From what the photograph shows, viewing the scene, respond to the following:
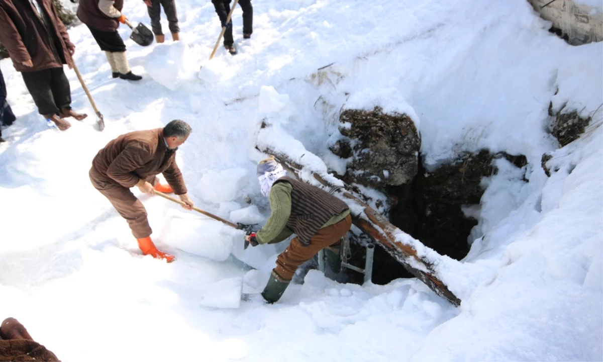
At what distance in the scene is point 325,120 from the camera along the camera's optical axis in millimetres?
4770

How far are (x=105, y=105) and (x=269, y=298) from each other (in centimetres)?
365

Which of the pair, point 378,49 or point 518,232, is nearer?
point 518,232

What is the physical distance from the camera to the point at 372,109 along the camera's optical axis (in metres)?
4.14

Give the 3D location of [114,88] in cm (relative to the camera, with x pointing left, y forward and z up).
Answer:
(269, 513, 134)

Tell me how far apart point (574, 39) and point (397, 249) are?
3461mm

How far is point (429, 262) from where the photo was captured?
290 centimetres

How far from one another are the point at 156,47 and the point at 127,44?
101 centimetres

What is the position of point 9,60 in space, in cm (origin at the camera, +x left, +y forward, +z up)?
(476, 580, 197)

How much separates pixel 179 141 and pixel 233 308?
5.21 feet

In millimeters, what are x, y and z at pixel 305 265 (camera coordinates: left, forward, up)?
(-43, 4062, -961)

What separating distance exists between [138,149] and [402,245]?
2.46 meters

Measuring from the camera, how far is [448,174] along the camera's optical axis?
4512 mm

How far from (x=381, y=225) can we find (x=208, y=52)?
4040mm

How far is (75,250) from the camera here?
346cm

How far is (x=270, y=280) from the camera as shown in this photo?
327 centimetres

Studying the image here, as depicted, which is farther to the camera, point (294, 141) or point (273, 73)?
point (273, 73)

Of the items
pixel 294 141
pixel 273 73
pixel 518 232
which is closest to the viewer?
pixel 518 232

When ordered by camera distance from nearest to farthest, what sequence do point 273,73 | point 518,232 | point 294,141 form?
point 518,232 → point 294,141 → point 273,73

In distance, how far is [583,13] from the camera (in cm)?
403

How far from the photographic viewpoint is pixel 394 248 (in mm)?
3227

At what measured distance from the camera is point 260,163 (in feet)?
11.7

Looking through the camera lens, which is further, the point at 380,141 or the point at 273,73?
the point at 273,73
